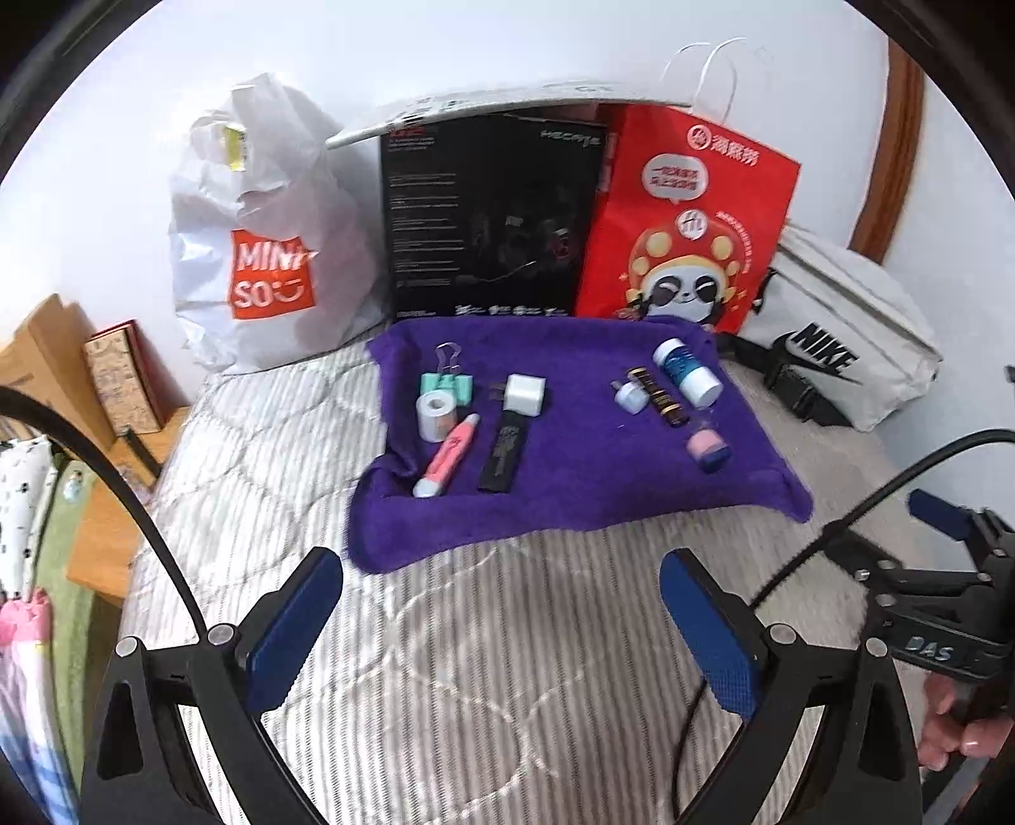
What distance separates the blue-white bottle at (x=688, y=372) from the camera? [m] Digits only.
0.351
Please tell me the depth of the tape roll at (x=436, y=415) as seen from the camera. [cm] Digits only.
29.3
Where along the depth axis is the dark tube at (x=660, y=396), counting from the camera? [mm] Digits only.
354
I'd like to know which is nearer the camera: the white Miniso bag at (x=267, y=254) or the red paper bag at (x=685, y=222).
white Miniso bag
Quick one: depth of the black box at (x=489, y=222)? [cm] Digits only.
33.7
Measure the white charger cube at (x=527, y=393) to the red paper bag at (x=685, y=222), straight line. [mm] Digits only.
253
